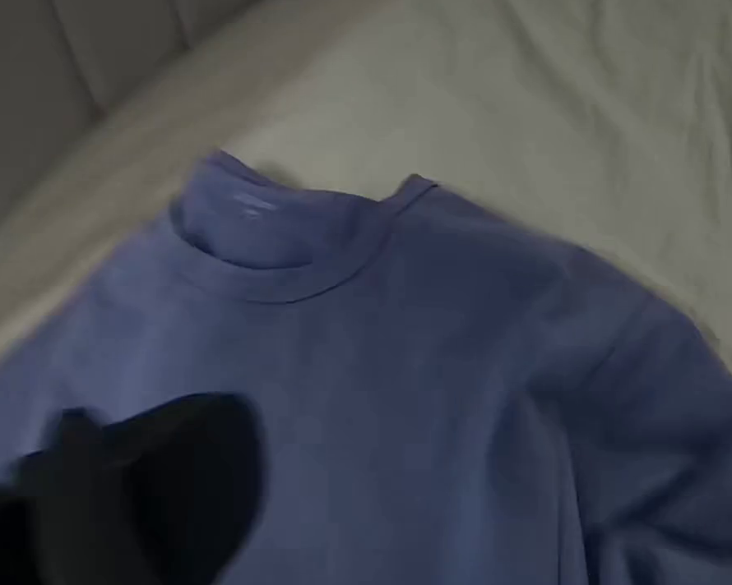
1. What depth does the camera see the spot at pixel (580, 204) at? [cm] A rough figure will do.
around 25 centimeters
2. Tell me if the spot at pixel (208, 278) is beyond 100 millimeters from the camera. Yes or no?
yes
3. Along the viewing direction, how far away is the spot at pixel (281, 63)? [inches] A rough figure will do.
around 17 inches
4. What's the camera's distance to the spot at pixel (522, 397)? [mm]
around 175 millimeters
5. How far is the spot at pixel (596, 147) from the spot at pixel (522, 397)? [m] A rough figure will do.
around 0.19 meters
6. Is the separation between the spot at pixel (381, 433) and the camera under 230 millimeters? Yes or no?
yes
